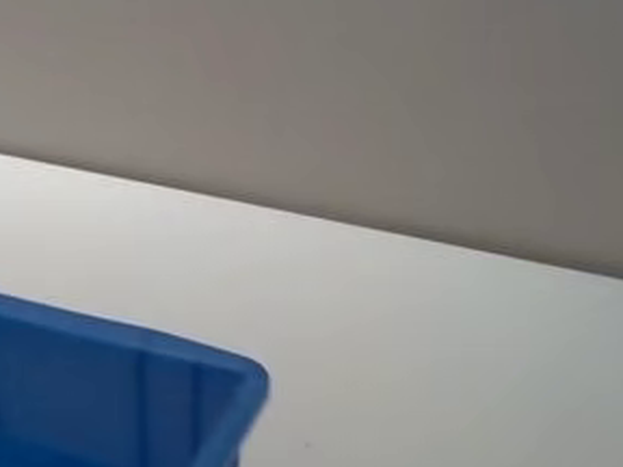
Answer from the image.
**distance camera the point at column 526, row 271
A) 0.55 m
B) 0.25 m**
A) 0.55 m

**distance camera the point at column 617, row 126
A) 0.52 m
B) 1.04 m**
A) 0.52 m

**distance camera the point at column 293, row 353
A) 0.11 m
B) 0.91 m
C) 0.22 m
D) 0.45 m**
D) 0.45 m

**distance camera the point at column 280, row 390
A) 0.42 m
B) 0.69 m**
A) 0.42 m

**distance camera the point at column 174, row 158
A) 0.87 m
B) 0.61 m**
B) 0.61 m

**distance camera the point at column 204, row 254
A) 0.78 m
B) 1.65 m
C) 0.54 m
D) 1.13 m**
C) 0.54 m

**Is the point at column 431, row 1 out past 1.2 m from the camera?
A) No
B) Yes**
A) No

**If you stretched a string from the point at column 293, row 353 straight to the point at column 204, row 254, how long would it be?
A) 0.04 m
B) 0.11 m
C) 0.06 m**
B) 0.11 m

